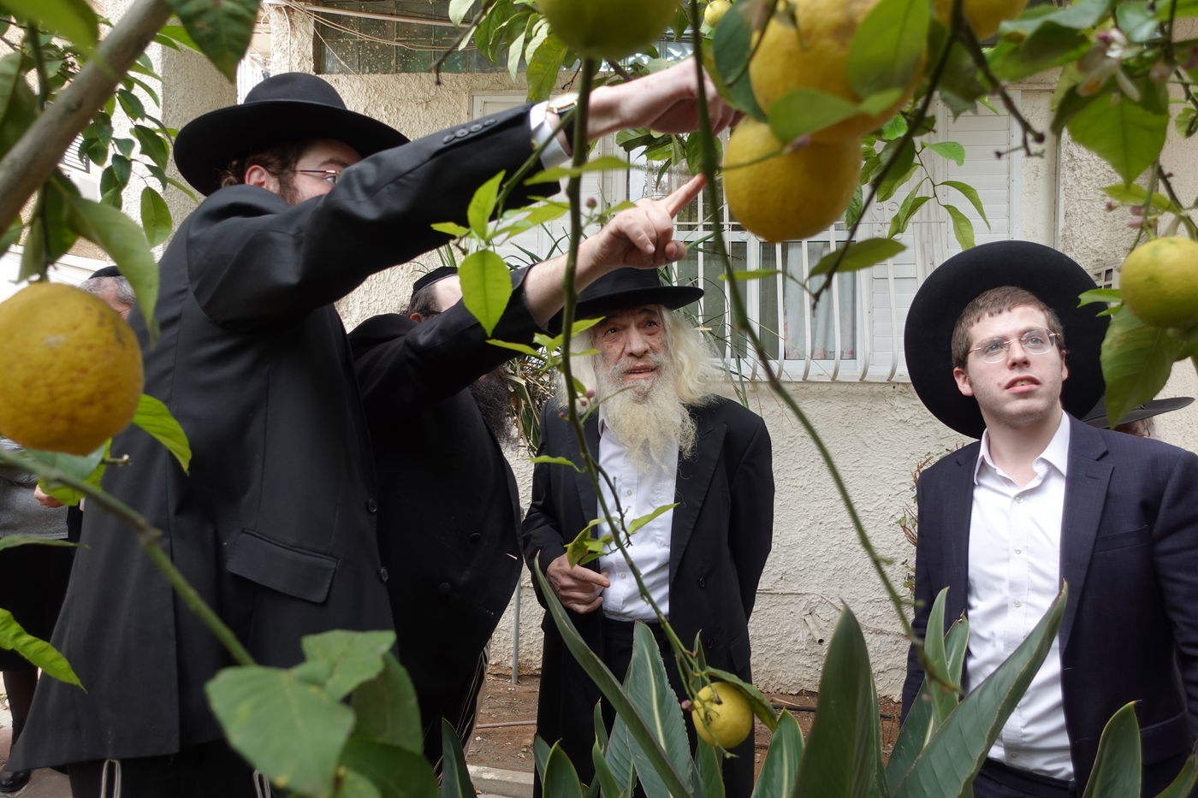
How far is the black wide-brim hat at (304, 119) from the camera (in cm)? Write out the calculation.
Edge pixels: (185, 179), (395, 129)
Actual size ≈ 33.6 cm
Size in pixels = √((395 - 185)² + (179 - 129)²) = 216 px
Focal length ≈ 800 px
Depth = focal length · actual size / size in pixels = 800 · 33.6 / 216 = 124.4 cm
